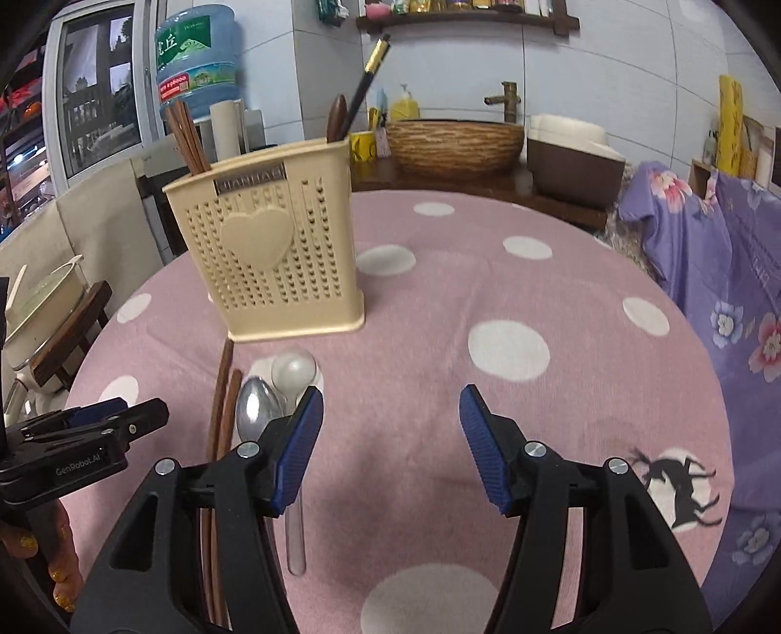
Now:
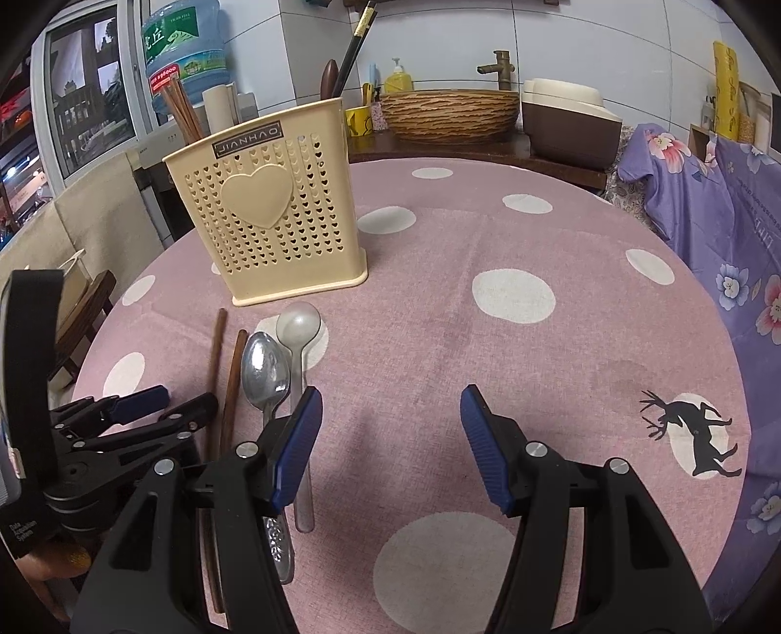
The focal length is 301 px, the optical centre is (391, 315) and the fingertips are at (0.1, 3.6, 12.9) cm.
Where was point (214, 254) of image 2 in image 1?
[211, 289]
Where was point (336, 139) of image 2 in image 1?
[339, 185]
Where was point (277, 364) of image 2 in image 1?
[272, 409]
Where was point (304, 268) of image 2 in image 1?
[302, 312]
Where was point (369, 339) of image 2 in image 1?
[364, 391]
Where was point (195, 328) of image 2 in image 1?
[190, 359]
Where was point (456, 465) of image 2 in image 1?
[443, 521]
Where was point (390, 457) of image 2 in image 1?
[380, 511]
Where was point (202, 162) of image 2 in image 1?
[203, 197]
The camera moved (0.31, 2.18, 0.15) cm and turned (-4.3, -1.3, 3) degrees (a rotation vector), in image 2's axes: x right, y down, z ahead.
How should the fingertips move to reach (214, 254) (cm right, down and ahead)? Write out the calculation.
Same point in image 1: (211, 289)
Lens distortion: too large to triangulate
Depth by eye ≈ 22.2 cm
Right of the camera ≈ -15.2 cm
Down from the camera ≈ -5.2 cm
Offset = (right, down, depth) − fingertips = (-15.2, -5.2, 22.2) − (0.1, 3.6, 12.9) = (-15.3, -8.8, 9.3) cm
Is that point where the fingertips would close? no
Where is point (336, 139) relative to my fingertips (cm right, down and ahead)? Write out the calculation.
Same point in image 1: (339, 185)
Lens distortion: too large to triangulate
Depth by eye ≈ 17.5 cm
Right of the camera ≈ -3.7 cm
Down from the camera ≈ -11.8 cm
Offset = (right, down, depth) − fingertips = (-3.7, -11.8, 17.5) − (0.1, 3.6, 12.9) = (-3.8, -15.4, 4.6) cm
Is that point where the fingertips would close? no
